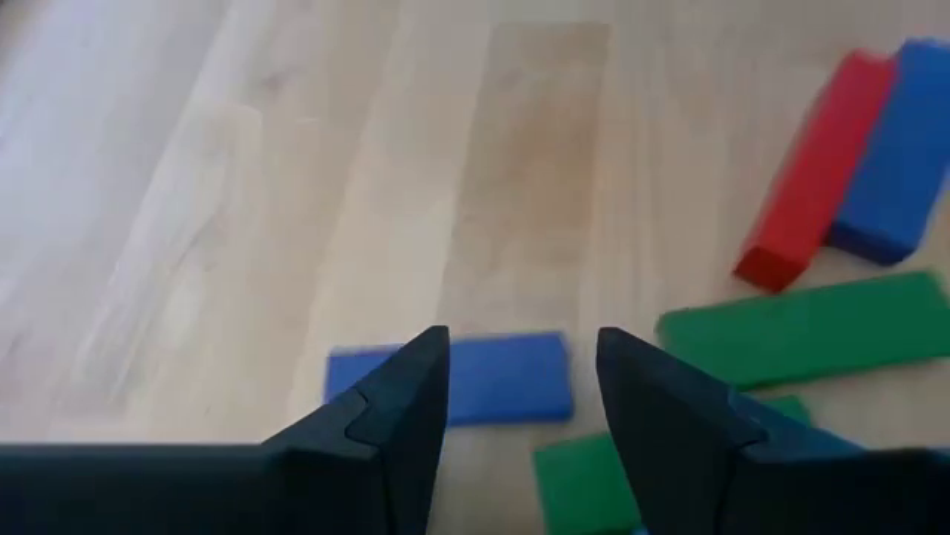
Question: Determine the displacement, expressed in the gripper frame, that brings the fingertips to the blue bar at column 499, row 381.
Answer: Left: 0.4 centimetres, down: 2.3 centimetres, forward: 2.6 centimetres

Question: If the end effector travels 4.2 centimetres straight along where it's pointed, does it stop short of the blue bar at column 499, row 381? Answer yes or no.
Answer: No

